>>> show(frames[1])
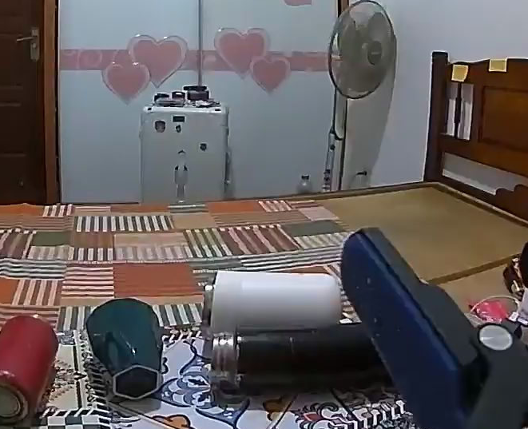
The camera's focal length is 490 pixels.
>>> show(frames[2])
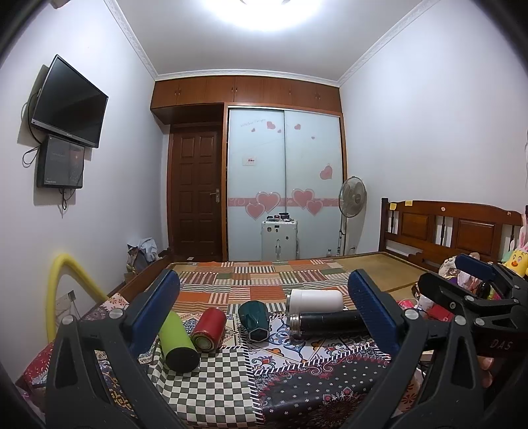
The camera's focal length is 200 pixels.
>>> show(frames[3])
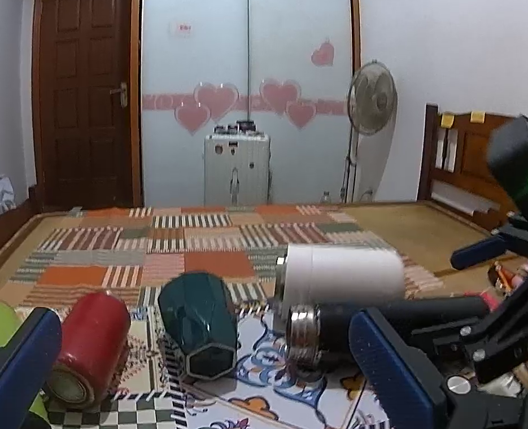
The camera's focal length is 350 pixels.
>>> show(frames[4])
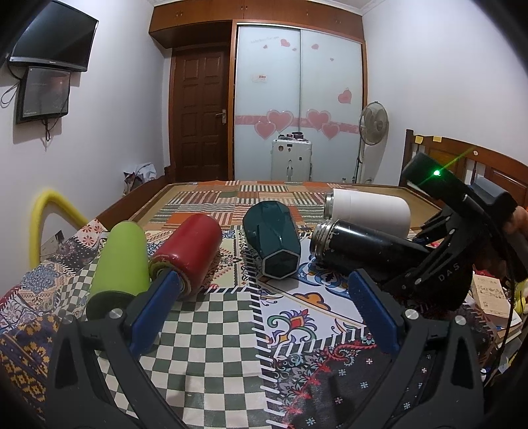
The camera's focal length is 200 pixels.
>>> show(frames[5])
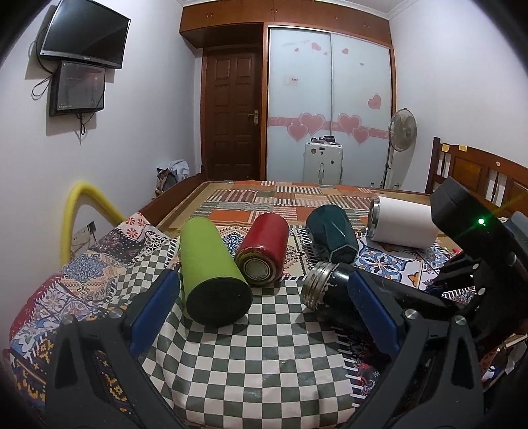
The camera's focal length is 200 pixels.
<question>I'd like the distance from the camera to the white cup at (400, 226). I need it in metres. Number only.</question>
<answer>0.29</answer>
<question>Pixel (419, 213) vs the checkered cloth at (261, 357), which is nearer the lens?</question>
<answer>checkered cloth at (261, 357)</answer>
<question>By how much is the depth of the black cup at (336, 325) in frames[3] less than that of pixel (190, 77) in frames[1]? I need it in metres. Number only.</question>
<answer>2.02</answer>
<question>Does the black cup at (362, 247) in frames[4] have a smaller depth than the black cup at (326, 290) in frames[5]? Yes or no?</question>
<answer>No.</answer>
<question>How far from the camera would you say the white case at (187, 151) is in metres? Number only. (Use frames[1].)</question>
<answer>2.01</answer>
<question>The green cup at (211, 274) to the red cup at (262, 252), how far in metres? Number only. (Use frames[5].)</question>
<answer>0.07</answer>
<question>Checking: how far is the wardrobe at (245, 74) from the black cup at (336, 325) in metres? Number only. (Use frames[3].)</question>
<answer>2.10</answer>
